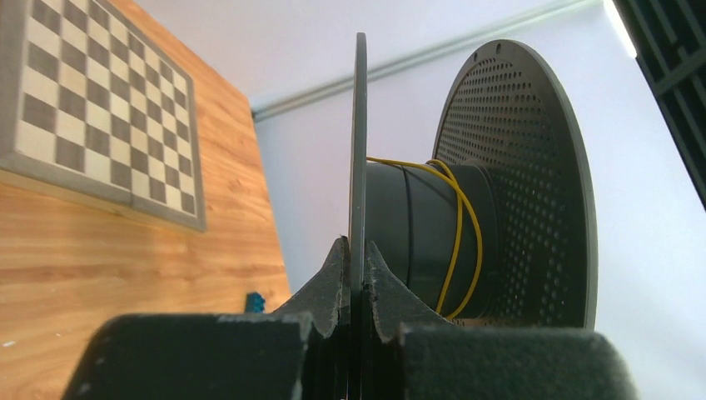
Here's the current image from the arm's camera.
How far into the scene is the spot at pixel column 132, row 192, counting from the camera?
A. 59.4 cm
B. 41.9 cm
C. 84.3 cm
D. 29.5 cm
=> B
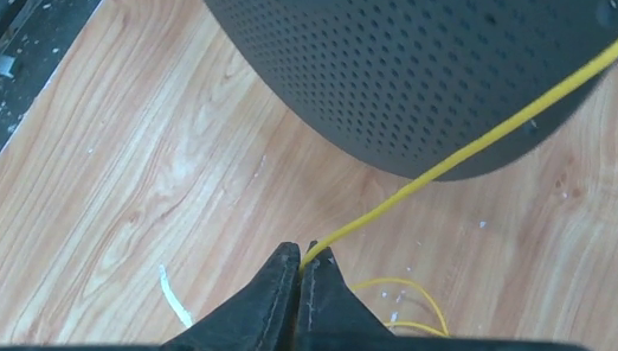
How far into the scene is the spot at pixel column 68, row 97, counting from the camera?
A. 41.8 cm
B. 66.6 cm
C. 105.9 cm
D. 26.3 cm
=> D
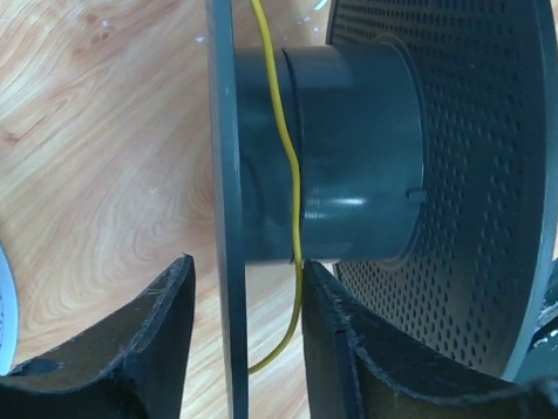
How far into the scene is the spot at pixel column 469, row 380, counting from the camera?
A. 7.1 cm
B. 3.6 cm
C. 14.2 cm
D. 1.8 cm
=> A
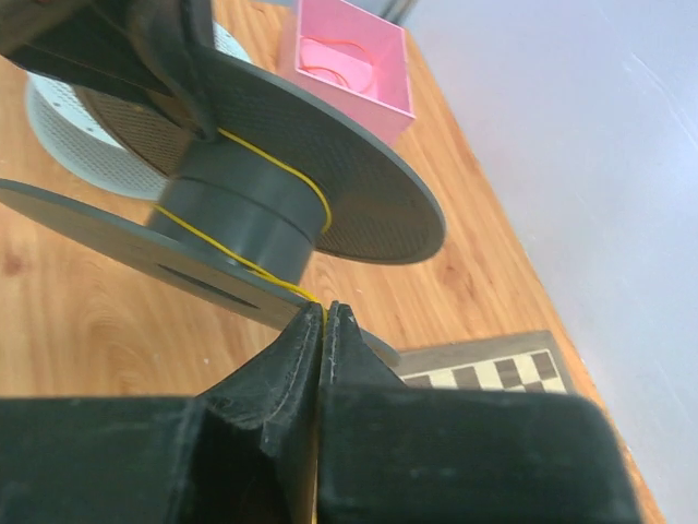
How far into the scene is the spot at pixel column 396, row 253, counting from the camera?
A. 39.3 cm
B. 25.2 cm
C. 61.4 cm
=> B
